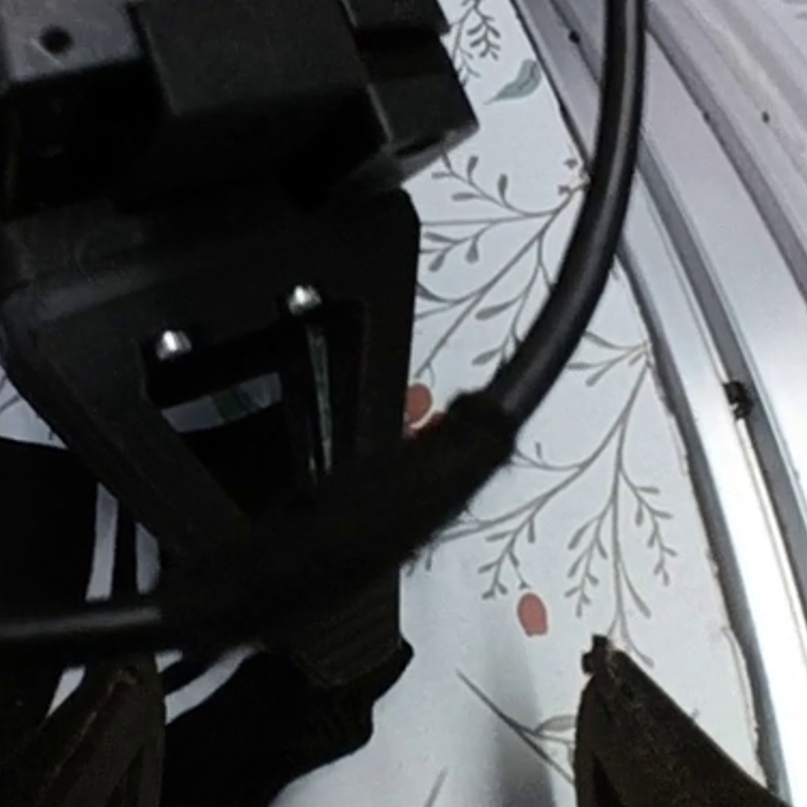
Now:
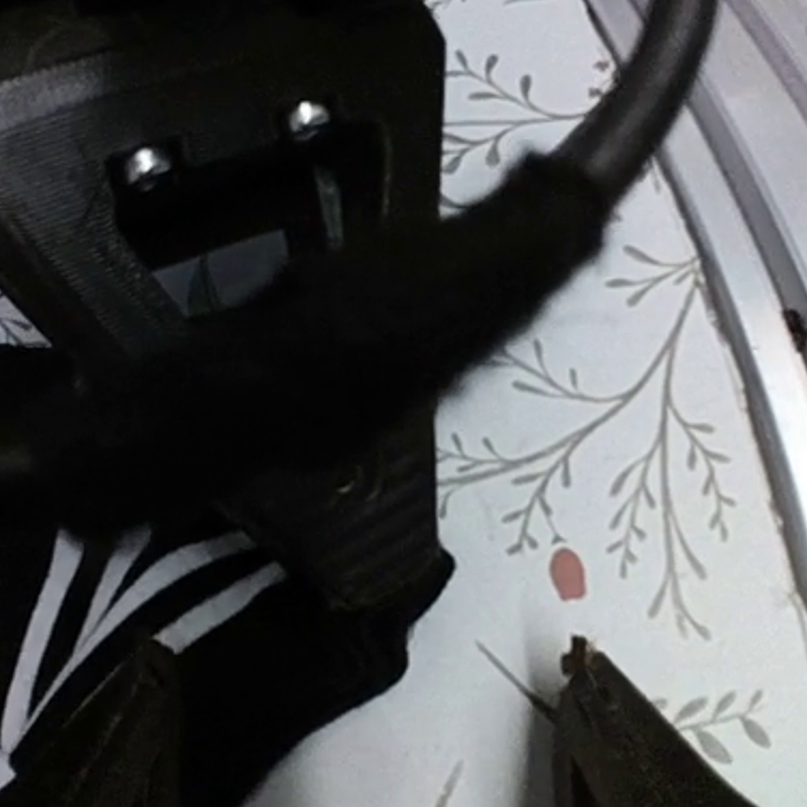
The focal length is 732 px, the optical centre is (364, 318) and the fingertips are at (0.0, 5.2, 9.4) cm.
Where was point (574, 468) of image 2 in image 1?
[538, 527]
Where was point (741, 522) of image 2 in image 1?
[681, 569]
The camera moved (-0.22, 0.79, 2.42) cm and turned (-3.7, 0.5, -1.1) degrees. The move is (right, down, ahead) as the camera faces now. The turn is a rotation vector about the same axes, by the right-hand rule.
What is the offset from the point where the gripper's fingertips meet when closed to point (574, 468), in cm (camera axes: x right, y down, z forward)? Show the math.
In image 1: (538, 527)
Lens distortion: small
Corrected for the turn = (538, 527) rotated by (3.7, -0.5, 1.1) degrees = (525, 480)
Shift in x = 525 - 574 = -49 px
Pixels from centre = 525 - 364 = 161 px
Depth = (focal length * move right - pixels from centre * move ahead) / shift = (732 * (-0.22) - 161 * 2.42) / (-49) = (-161.04 - 389.62) / (-49) = -550.66 / (-49) = 11.2 cm
Right of the camera = (x - centre x) * depth / focal length = (574 - 364) * 11.2 / 732 = 3.2 cm
Down from the camera = (y - centre y) * depth / focal length = (468 - 318) * 11.2 / 732 = 2.3 cm
Offset = (right, down, depth) - fingertips = (3.2, 2.3, 11.2) - (0.0, 5.2, 9.4) = (3.2, -2.9, 1.8) cm
Between the fingers? no
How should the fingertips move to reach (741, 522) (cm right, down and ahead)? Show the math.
In image 1: (681, 569)
Lens distortion: too large to triangulate
Depth by eye ~ 10.5 cm
Right of the camera ~ 6.1 cm
Down from the camera ~ 3.3 cm
Offset = (right, down, depth) - fingertips = (6.1, 3.3, 10.5) - (0.0, 5.2, 9.4) = (6.1, -1.9, 1.1) cm
Between the fingers? no
